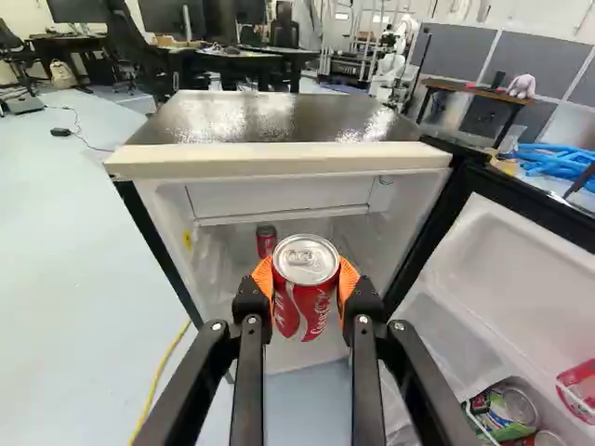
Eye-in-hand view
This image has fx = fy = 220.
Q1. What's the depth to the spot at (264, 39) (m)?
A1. Looks like 2.112 metres.

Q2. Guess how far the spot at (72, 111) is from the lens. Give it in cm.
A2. About 281.8 centimetres.

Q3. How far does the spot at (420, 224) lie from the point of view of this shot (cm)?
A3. It's about 39.0 centimetres away.

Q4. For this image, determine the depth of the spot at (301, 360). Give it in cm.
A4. 79.0 centimetres, roughly.

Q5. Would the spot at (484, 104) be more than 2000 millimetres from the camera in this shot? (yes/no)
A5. Yes

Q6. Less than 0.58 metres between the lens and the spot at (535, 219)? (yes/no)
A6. Yes

